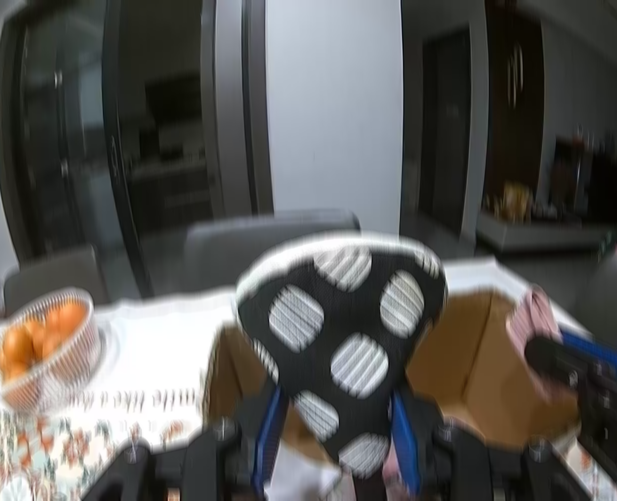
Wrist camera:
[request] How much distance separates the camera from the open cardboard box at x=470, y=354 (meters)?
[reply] roughly 0.25 m
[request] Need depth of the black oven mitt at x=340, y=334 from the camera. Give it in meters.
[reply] roughly 0.09 m
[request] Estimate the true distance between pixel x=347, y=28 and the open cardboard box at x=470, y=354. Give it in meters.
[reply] roughly 1.34 m
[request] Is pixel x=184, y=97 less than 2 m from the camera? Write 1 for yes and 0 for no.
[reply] 0
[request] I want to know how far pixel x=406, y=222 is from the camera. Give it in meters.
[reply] roughly 3.16 m
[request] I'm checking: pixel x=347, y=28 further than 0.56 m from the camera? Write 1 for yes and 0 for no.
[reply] 1
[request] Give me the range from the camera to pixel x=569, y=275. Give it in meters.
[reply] roughly 1.88 m
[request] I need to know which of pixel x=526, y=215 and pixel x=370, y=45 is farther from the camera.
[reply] pixel x=526, y=215
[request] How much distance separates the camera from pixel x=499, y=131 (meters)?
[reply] roughly 2.02 m
